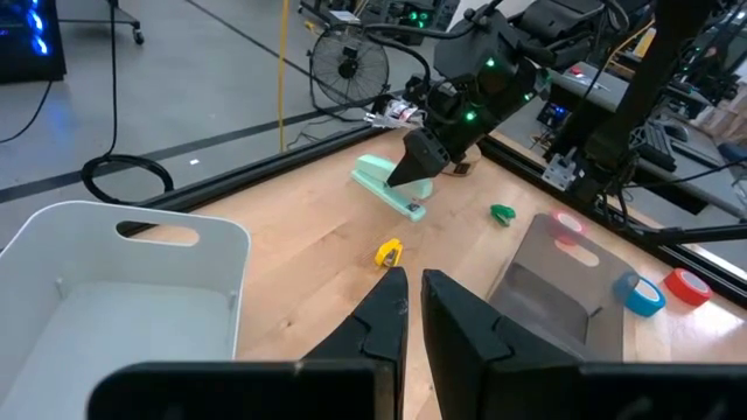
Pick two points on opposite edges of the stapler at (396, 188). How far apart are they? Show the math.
Physical size: about 10.7 cm
Opposite edges: (355, 169), (420, 200)
Size in the image = sqrt((420 - 355)^2 + (200 - 169)^2) = 72 px
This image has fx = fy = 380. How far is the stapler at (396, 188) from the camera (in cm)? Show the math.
Depth = focal length * physical size / size in the image = 380 * 10.7 / 72 = 56.5 cm
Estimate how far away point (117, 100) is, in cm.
201.3
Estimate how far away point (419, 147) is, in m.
0.416
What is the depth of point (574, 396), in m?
0.037
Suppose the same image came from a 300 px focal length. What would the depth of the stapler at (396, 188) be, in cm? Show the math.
Depth = focal length * physical size / size in the image = 300 * 10.7 / 72 = 44.6 cm
